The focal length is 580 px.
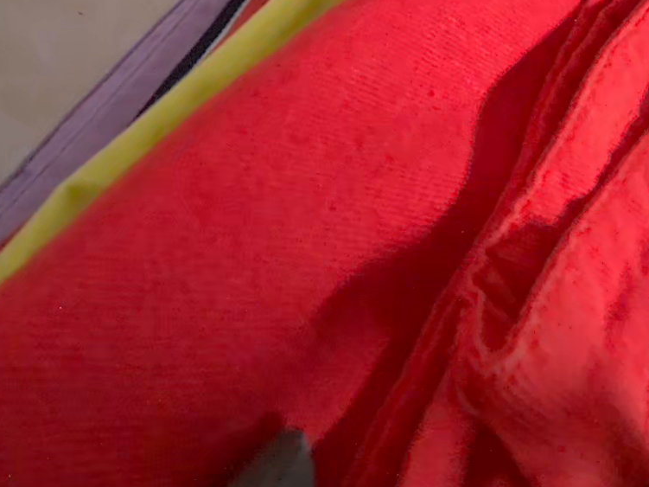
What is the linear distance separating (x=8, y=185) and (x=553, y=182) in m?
0.159

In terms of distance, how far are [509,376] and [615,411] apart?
0.022 meters

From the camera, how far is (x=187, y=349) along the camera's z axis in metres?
0.104

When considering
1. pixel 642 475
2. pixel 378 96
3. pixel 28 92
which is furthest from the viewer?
pixel 28 92

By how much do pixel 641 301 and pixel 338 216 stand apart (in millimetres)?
64

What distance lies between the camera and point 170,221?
0.107m

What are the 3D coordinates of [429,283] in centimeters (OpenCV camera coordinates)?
(2.1, 0.7, 11.5)

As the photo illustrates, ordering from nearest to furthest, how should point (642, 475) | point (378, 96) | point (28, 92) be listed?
point (642, 475)
point (378, 96)
point (28, 92)

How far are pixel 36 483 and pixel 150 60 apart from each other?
0.144m

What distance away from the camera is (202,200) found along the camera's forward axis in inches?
4.26

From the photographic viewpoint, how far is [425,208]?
118 mm

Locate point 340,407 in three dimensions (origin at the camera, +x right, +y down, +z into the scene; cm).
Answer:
(0.4, 2.6, 10.8)

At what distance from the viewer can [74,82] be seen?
0.209 metres

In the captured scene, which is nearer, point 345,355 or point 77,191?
point 345,355

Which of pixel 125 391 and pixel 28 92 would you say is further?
pixel 28 92

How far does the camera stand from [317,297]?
0.110m

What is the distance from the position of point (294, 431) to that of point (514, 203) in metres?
0.053

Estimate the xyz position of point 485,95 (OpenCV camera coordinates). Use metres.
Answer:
(0.036, -0.031, 0.126)

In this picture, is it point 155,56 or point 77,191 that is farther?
point 155,56

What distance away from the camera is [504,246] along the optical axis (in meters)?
0.108

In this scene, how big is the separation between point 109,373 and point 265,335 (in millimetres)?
22

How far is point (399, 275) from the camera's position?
114 mm

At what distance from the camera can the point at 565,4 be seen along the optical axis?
138 millimetres
